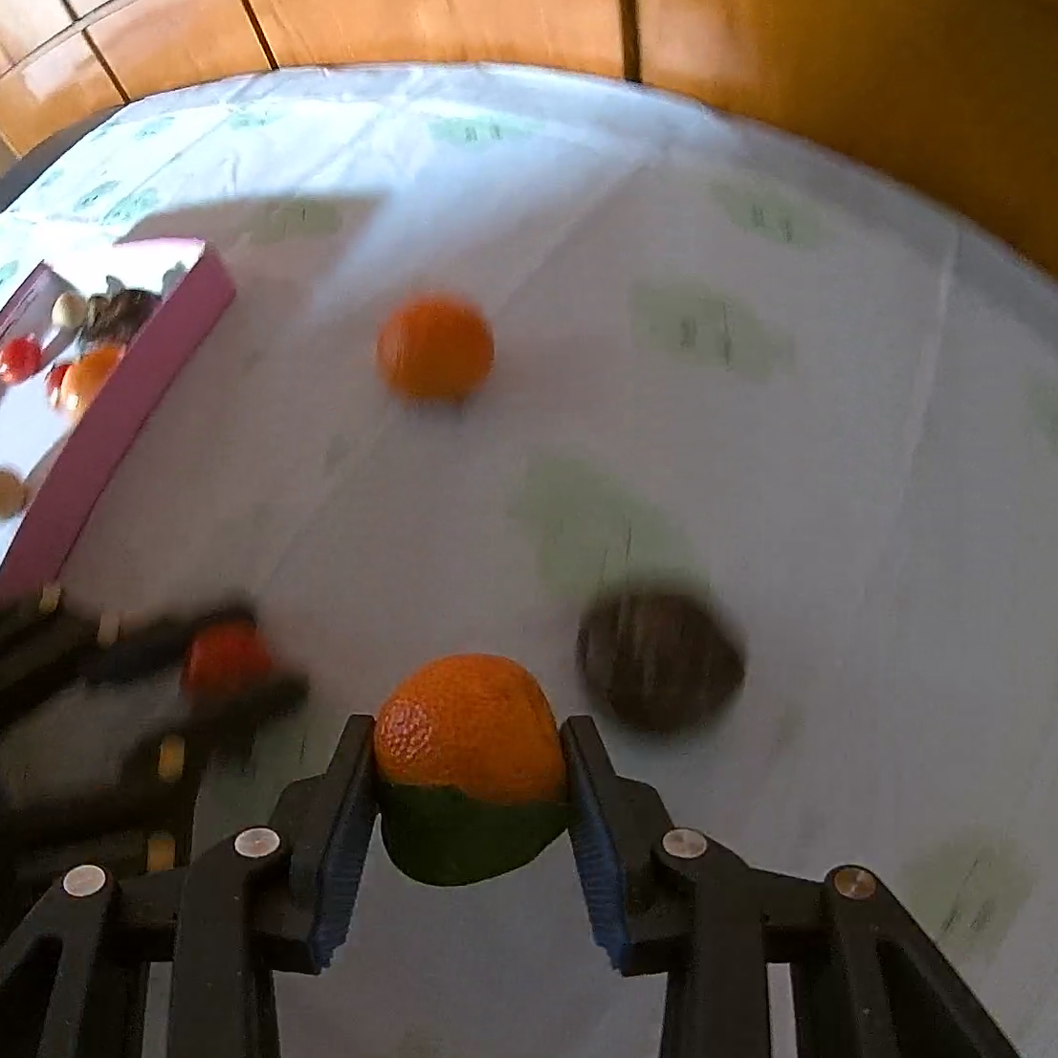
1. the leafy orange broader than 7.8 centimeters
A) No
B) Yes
A
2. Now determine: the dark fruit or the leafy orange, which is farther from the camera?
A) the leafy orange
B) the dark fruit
B
